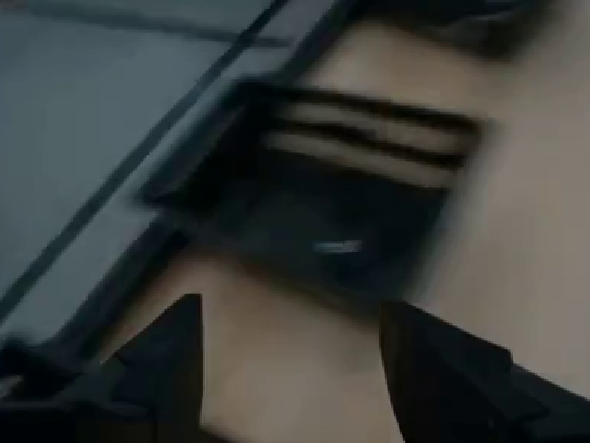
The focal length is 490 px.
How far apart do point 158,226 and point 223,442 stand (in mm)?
130

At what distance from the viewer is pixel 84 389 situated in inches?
2.44

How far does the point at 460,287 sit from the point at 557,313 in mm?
43

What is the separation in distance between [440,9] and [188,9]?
2050 millimetres

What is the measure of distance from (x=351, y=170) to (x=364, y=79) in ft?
0.283

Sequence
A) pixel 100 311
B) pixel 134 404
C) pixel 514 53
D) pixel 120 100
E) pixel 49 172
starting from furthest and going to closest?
pixel 120 100
pixel 49 172
pixel 514 53
pixel 100 311
pixel 134 404

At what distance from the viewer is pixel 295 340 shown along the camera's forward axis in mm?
244

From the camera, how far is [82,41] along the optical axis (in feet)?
7.122

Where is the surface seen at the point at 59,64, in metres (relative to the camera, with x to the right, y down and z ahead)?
(-1.016, -0.677, 2.088)

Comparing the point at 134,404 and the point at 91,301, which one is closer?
the point at 134,404

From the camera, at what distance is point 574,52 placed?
1.076 feet

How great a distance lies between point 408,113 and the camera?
26.0 centimetres

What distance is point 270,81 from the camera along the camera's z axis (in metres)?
0.298

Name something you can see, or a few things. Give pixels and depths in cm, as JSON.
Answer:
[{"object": "black slotted bin", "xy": [346, 188], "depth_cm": 29.5}]

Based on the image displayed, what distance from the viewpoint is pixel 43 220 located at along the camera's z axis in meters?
1.510

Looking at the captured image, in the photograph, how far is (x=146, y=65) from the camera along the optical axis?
6.366 feet

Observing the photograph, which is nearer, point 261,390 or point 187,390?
point 187,390

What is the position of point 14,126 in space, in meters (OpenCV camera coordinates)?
(-1.094, -0.369, 1.867)
